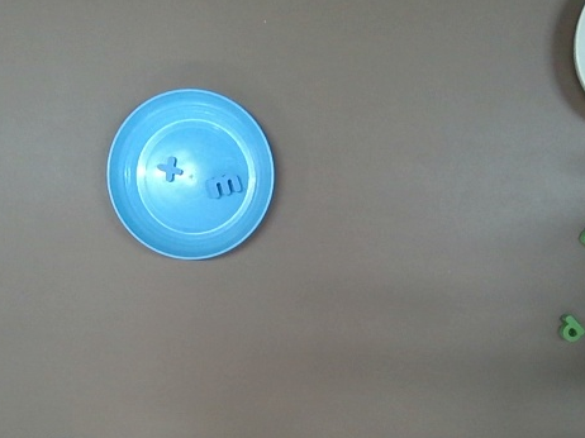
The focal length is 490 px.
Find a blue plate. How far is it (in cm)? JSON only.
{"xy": [191, 171], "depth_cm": 59.9}
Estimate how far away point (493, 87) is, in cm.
58.9
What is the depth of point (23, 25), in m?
0.58
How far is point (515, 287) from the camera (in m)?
0.62
